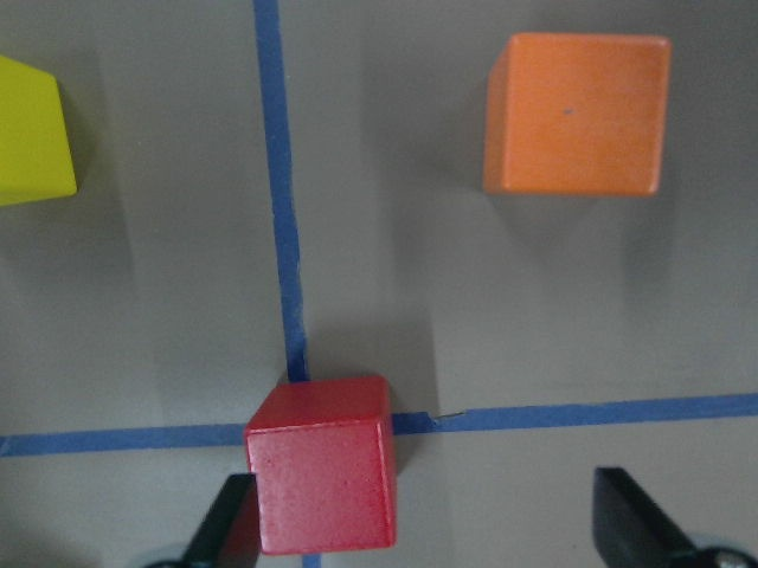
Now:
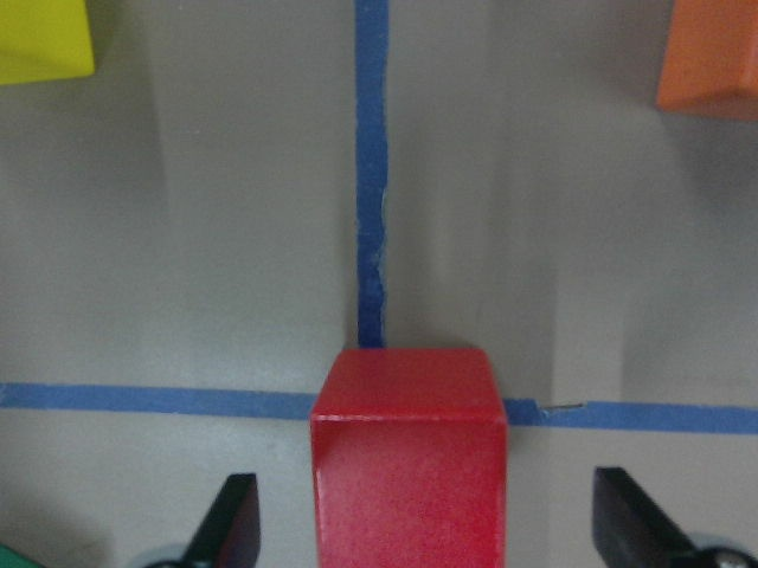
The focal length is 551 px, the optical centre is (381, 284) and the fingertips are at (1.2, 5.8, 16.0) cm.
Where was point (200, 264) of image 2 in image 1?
[162, 328]
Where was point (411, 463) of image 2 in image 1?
[321, 460]
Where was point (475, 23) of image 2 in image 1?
[351, 142]
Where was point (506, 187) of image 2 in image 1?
[386, 255]
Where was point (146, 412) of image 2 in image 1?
[125, 450]
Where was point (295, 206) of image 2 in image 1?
[232, 279]
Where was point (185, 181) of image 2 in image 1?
[148, 266]
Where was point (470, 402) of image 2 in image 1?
[360, 410]
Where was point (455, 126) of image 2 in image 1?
[345, 214]
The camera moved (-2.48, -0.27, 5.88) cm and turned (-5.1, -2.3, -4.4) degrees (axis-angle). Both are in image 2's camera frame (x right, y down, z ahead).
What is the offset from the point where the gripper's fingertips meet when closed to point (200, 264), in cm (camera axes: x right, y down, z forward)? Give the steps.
Match in image 1: (162, 328)
Lens distortion: small, but there's too little parallax to triangulate reliably
Depth by eye ≈ 18.1 cm
Right of the camera = (x - centre x) × depth / focal length = (200 - 381) × 18.1 / 551 = -5.9 cm
Down from the camera = (y - centre y) × depth / focal length = (264 - 284) × 18.1 / 551 = -0.7 cm
From the fingertips = (right, down, depth) - fingertips = (-5.9, -0.7, 18.1) - (1.2, 5.8, 16.0) = (-7.1, -6.5, 2.1) cm
Between the fingers? no
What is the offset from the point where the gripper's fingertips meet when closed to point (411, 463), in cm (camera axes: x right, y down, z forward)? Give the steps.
Match in image 1: (321, 460)
Lens distortion: small
With the camera's turn undone = (321, 460) rotated by (5.1, 2.3, 4.4) degrees = (333, 403)
Disparity in x = 333 - 411 = -78 px
Pixels from centre = 333 - 381 = -48 px
Depth = (focal length × move right - pixels from centre × move ahead) / disparity = (551 × (-2.48) - (-48) × 5.88) / (-78) = (-1366.48 - (-282.24)) / (-78) = -1084.24 / (-78) = 13.9 cm
Right of the camera = (x - centre x) × depth / focal length = (411 - 381) × 13.9 / 551 = 0.8 cm
Down from the camera = (y - centre y) × depth / focal length = (463 - 284) × 13.9 / 551 = 4.5 cm
From the fingertips = (right, down, depth) - fingertips = (0.8, 4.5, 13.9) - (1.2, 5.8, 16.0) = (-0.4, -1.3, -2.1) cm
Between the fingers? maybe
